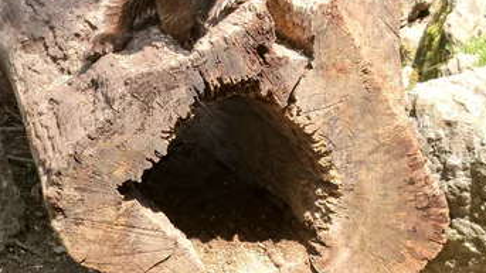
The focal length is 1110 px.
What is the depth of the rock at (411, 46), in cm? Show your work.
Edge pixels: (419, 20), (402, 67)
Physical span ~ 29.7 cm
Span in pixels = sqrt((419 - 402)**2 + (67 - 20)**2) = 50 px
Distance from the camera = focal length * physical span / span in pixels = 1110 * 29.7 / 50 = 659.3 cm
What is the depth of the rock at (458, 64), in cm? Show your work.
Edge pixels: (438, 73), (478, 57)
Physical span ~ 21.8 cm
Span in pixels = sqrt((478 - 438)**2 + (73 - 57)**2) = 43 px
Distance from the camera = focal length * physical span / span in pixels = 1110 * 21.8 / 43 = 562.7 cm
